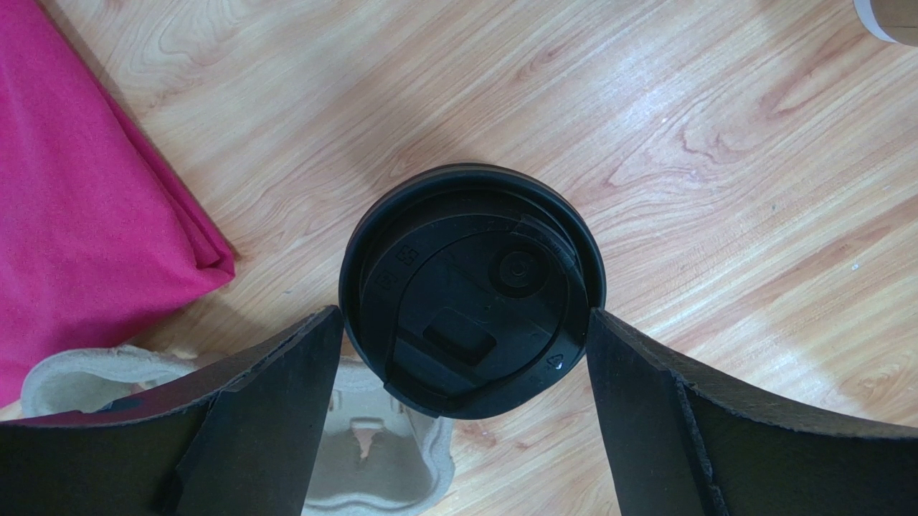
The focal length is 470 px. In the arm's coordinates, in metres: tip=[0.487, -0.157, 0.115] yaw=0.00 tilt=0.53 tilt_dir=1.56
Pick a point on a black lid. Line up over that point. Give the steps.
Black lid: pixel (473, 285)
Going straight down, the gripper lands at: (463, 321)
Error right in the picture ~ 0.003 m
Error up in the picture ~ 0.015 m
Picture right, in the arm's axes = (cos(yaw), sin(yaw)) = (cos(0.00), sin(0.00)) = (1.000, 0.000)
Picture up, in the arm's axes = (-sin(yaw), cos(yaw)) = (0.000, 1.000)
Move = error right * picture right + error up * picture up = 0.003 * (1.000, 0.000) + 0.015 * (0.000, 1.000) = (0.003, 0.015) m
Goal = tip + move = (0.487, -0.157) + (0.003, 0.015) = (0.490, -0.142) m
Distance to move = sqrt(0.003**2 + 0.015**2) = 0.015 m
Already lined up (within 0.02 m)? 0.015 < 0.02, so yes
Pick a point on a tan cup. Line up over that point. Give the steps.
Tan cup: pixel (893, 31)
Going straight down, the gripper lands at: (463, 321)
Error right in the picture ~ 0.184 m
Error up in the picture ~ 0.096 m
Picture right, in the arm's axes = (cos(yaw), sin(yaw)) = (cos(0.00), sin(0.00)) = (1.000, 0.000)
Picture up, in the arm's axes = (-sin(yaw), cos(yaw)) = (0.000, 1.000)
Move = error right * picture right + error up * picture up = 0.184 * (1.000, 0.000) + 0.096 * (0.000, 1.000) = (0.184, 0.096) m
Goal = tip + move = (0.487, -0.157) + (0.184, 0.096) = (0.671, -0.061) m
Distance to move = sqrt(0.184**2 + 0.096**2) = 0.208 m
Already lined up (within 0.02 m)? 0.208 >= 0.02, so no
